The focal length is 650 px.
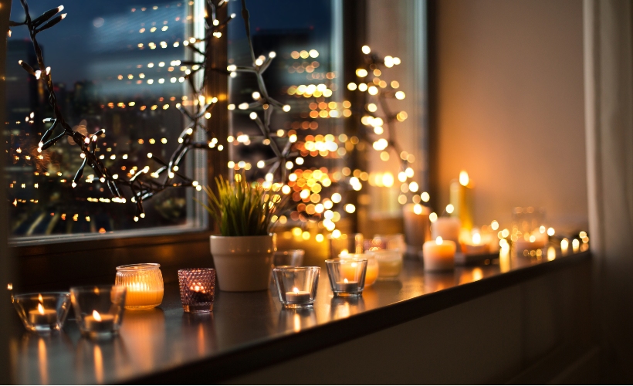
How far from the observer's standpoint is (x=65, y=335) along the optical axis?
102cm

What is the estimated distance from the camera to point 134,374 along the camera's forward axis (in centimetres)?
78

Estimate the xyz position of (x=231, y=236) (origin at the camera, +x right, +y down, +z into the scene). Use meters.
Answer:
(-0.19, 0.10, 1.46)

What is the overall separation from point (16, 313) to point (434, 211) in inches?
80.8

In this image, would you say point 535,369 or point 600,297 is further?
point 600,297

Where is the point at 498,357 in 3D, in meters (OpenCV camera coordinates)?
(0.49, 0.44, 1.75)

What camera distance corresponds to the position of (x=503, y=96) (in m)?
2.75

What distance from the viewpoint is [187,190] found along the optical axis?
1.76 meters

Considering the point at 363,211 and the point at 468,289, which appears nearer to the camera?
the point at 468,289

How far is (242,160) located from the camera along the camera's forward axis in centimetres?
201

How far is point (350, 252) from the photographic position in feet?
6.71

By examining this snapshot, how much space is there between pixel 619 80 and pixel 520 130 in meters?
0.54

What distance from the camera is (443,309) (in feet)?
4.76

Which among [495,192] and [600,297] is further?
[495,192]

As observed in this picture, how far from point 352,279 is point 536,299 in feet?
2.94

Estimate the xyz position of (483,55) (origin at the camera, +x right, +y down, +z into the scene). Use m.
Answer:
(0.72, -0.59, 2.80)

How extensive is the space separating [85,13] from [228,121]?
19.1 inches

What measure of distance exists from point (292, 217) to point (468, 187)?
2.30 ft

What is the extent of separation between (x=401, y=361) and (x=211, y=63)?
0.93 m

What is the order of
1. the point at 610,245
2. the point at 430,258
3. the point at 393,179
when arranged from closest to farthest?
the point at 430,258 → the point at 610,245 → the point at 393,179

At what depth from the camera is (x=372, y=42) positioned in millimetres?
2543

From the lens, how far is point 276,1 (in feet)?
7.16

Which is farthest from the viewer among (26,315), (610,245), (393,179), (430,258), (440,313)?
(393,179)
